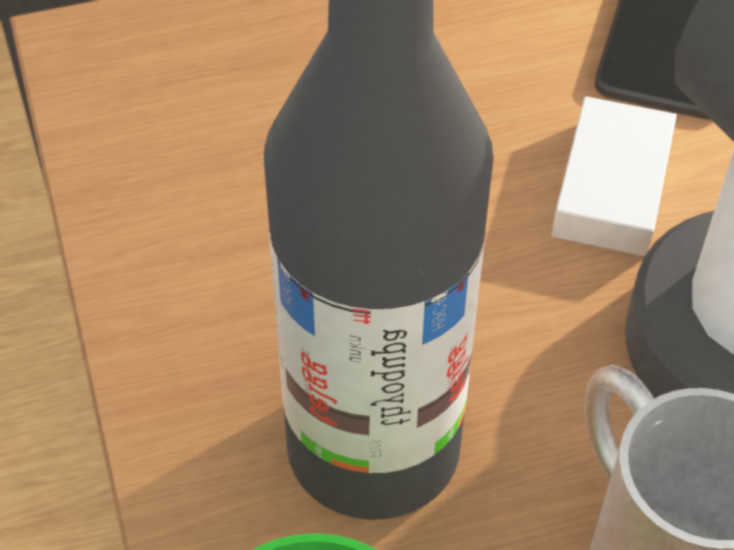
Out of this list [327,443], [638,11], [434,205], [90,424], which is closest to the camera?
[434,205]

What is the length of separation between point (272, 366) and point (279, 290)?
0.142m

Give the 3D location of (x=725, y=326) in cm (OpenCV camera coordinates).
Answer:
(15.2, 2.2, 58.5)

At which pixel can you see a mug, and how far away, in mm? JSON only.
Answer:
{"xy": [663, 466], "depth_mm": 551}

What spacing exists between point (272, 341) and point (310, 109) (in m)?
0.229

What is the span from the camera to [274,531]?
0.578 metres

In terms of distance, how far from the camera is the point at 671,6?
0.766m

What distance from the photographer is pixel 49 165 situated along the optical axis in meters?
0.702

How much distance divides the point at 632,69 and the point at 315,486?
301mm

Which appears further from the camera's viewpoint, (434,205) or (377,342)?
(377,342)

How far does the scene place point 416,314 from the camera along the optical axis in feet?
1.537

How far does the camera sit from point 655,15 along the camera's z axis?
0.761 meters

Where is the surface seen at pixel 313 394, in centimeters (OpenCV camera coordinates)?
(-2.0, 4.5, 51.9)

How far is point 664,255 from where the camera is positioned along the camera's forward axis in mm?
624

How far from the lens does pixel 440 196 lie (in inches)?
17.03

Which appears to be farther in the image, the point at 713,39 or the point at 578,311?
the point at 578,311

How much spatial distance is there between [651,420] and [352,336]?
4.79 inches

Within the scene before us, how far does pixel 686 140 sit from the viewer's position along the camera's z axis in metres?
0.715
